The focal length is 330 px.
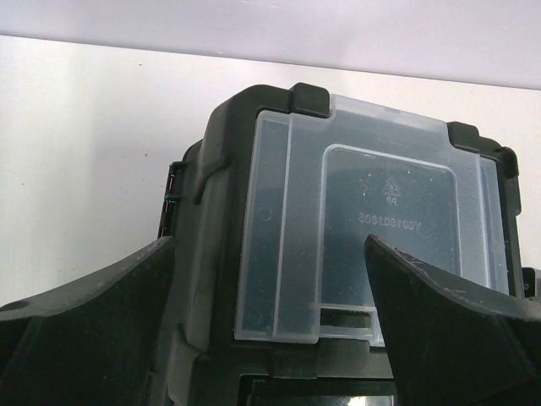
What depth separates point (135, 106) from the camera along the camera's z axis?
347 millimetres

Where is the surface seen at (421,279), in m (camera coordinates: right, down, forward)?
(0.042, 0.021, 0.094)

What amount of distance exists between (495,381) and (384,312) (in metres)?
0.06

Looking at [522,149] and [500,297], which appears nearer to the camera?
[500,297]

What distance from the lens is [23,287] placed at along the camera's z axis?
28.0 cm

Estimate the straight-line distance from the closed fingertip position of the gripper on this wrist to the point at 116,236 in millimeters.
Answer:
218

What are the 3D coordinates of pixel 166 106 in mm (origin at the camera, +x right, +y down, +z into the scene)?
(-116, -108, 356)

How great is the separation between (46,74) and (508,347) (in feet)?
1.36

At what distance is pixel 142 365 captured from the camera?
111 millimetres

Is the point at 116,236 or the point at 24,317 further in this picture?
the point at 116,236

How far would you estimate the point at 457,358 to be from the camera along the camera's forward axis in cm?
7.6

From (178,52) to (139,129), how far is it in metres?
0.12

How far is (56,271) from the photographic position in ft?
0.95

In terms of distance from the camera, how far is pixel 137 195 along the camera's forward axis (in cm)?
32.5

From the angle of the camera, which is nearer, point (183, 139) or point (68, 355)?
point (68, 355)

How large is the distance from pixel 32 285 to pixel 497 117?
2.019 ft

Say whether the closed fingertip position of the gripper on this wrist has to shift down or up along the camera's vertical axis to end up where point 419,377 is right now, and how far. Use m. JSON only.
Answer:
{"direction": "down", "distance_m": 0.032}

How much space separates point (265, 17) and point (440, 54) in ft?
0.75

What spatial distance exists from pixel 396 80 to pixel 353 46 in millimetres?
104

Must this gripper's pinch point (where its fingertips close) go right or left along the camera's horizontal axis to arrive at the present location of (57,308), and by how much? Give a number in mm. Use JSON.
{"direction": "left", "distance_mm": 46}

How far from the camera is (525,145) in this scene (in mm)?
491

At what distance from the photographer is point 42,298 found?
8.2 centimetres

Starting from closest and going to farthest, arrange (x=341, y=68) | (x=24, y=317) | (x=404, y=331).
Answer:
(x=24, y=317) → (x=404, y=331) → (x=341, y=68)

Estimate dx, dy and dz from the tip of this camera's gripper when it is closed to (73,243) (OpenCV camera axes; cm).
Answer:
(-18.1, 1.6, 14.9)

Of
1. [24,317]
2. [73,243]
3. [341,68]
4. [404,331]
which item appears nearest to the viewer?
[24,317]

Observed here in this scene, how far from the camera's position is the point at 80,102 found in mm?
331

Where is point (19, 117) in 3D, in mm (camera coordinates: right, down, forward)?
(-243, -84, 311)
